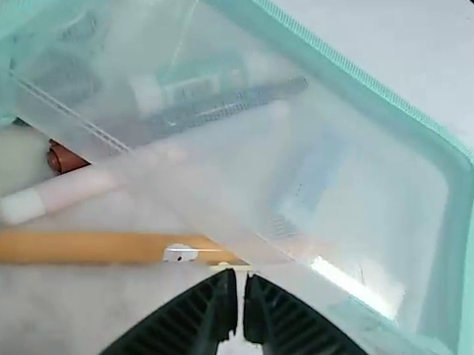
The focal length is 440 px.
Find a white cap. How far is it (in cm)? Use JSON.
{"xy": [22, 206], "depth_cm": 16.1}
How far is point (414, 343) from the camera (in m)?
0.190
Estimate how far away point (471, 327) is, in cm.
21.6
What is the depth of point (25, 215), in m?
0.161
